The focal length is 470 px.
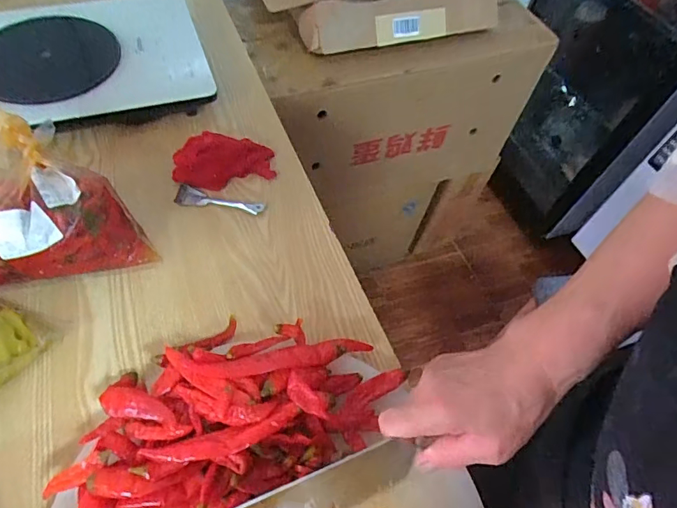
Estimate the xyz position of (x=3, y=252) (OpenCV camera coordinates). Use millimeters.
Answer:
(-340, -2, 438)

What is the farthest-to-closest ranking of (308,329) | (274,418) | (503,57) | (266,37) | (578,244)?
(578,244) > (503,57) > (266,37) > (308,329) > (274,418)

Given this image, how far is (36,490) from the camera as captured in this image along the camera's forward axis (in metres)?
0.39

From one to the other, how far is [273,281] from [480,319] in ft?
3.54

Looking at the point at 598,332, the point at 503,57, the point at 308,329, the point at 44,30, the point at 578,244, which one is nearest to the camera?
the point at 598,332

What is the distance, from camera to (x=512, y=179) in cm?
147.9

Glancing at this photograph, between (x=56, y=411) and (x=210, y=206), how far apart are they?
29.1 centimetres

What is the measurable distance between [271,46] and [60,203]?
0.49m

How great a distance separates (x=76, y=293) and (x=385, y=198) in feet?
2.66

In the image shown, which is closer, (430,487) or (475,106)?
(430,487)

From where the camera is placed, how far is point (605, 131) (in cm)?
128.2

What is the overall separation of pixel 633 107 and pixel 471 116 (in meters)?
0.46

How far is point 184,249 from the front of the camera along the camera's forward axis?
55.9 cm

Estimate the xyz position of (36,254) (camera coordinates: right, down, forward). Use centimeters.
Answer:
(-31.0, 0.1, 44.6)

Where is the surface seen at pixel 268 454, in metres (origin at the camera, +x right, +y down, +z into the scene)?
(-0.061, 0.172, 0.395)

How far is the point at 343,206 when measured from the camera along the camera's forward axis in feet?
3.69

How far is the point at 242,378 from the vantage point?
424mm

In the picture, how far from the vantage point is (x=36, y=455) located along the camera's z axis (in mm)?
403

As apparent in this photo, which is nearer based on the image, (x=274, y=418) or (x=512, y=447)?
(x=512, y=447)

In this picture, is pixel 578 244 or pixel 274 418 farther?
pixel 578 244

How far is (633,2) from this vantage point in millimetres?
1413

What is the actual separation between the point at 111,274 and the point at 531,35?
2.932 ft

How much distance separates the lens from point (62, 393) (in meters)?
0.43
